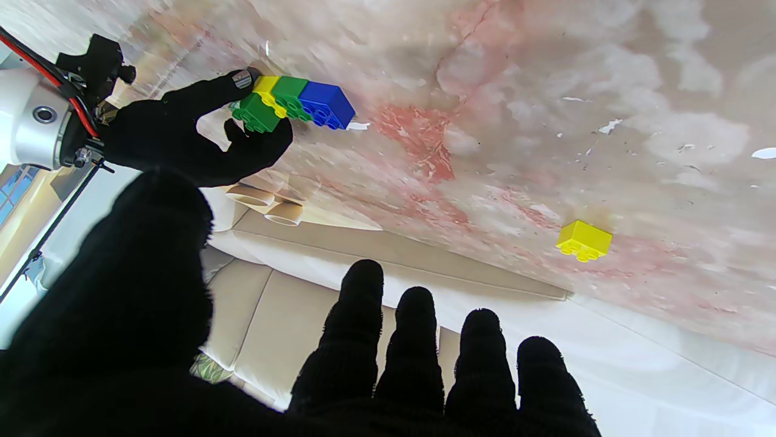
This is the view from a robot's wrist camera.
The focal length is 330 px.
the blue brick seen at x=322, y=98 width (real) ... 0.031 meters
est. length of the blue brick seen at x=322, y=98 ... 0.045 meters
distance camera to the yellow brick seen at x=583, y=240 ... 0.280 meters
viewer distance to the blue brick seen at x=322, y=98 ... 0.256 meters
